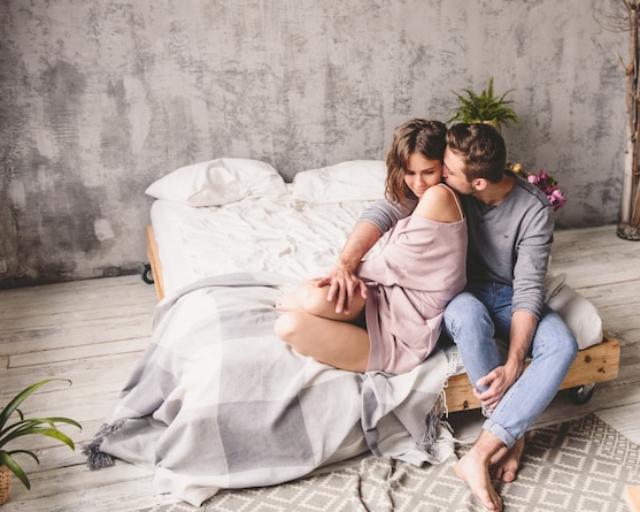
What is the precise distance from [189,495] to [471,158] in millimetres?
1204

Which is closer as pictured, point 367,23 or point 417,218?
point 417,218

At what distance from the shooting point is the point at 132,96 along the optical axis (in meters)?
3.43

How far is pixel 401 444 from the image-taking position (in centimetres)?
209

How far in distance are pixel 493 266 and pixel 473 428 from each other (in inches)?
20.4

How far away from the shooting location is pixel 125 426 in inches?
84.4

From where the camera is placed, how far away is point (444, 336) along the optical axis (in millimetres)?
2170

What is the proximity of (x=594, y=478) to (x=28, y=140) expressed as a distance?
2.82 m

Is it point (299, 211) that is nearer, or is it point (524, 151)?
point (299, 211)

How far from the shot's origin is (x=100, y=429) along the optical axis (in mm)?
2159

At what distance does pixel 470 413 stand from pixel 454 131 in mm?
945

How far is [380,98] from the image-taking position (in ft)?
12.3

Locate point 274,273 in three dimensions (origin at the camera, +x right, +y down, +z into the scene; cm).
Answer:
(-16, 6, 250)

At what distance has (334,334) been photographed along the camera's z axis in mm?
2023

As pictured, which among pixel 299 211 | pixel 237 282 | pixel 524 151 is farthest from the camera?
pixel 524 151

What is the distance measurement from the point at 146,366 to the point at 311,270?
0.66 metres

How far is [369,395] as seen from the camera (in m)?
2.02

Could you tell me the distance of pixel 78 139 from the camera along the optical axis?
3419 millimetres

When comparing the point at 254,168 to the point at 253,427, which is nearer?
the point at 253,427

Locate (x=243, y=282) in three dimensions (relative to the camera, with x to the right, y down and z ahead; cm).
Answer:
(-26, 9, 235)

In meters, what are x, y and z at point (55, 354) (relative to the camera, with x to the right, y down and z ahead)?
(-1.05, 0.39, 2.82)

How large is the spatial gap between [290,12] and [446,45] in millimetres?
870

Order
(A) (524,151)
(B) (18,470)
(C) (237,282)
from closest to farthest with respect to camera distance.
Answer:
(B) (18,470) < (C) (237,282) < (A) (524,151)
